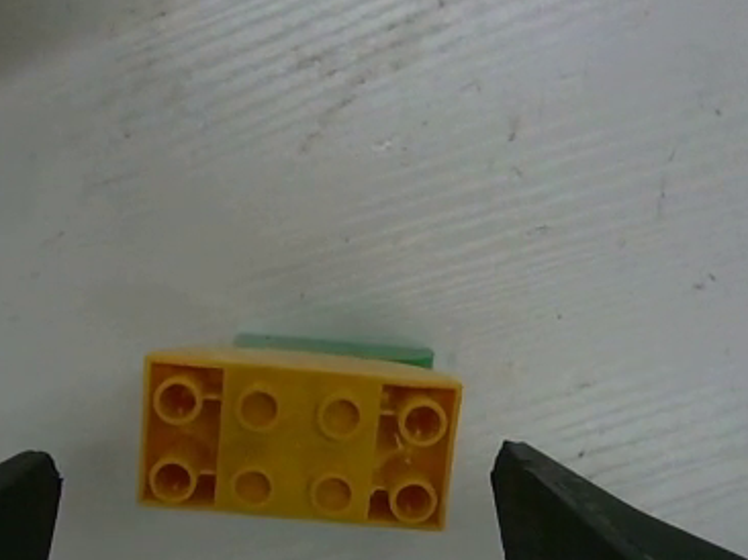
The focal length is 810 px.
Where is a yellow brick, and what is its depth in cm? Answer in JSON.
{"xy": [301, 436], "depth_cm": 16.0}
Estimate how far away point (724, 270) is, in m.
0.195
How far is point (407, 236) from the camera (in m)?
0.193
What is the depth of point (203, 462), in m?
0.164
